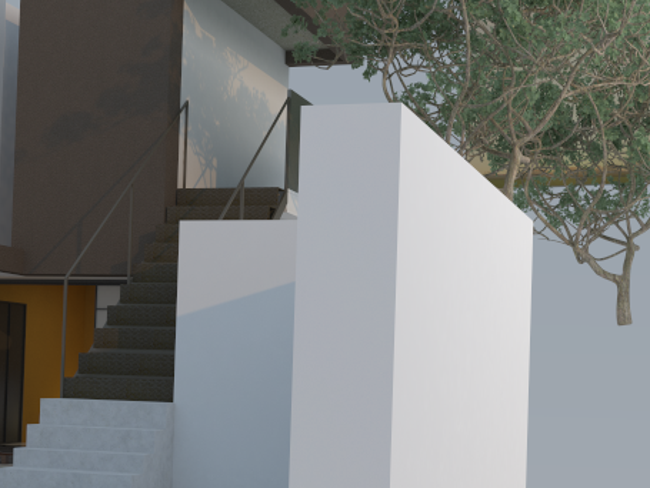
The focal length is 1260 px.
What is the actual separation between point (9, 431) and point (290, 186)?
4.91 meters

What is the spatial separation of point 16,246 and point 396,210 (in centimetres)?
843

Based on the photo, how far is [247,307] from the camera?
10.3m

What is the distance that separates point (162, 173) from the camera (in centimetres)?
1300

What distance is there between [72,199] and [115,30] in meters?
1.80

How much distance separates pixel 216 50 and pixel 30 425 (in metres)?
5.52

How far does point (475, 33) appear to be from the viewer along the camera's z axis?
1211 cm

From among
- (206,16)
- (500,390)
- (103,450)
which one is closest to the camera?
(500,390)

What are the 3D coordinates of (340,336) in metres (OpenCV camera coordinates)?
(0.07, 0.43, 5.81)

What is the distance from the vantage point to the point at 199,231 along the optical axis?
1048 centimetres

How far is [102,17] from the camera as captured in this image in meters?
13.4

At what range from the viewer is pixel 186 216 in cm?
1288

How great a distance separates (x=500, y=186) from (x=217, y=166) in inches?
435

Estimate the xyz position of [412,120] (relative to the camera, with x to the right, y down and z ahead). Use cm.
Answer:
(41, -58, 604)

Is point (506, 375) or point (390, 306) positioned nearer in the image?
point (390, 306)

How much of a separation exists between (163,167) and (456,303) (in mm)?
6507

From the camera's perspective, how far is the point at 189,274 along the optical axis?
10.5m

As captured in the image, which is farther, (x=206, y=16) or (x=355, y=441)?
(x=206, y=16)

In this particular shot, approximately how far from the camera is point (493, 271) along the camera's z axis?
8167 mm

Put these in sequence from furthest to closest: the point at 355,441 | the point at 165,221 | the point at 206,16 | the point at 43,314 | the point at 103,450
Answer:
the point at 43,314 > the point at 206,16 > the point at 165,221 > the point at 103,450 > the point at 355,441

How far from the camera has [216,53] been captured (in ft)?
47.0

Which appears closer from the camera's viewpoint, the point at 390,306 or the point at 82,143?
the point at 390,306

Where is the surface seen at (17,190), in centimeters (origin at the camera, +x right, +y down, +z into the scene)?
(-324, -55, 1349)
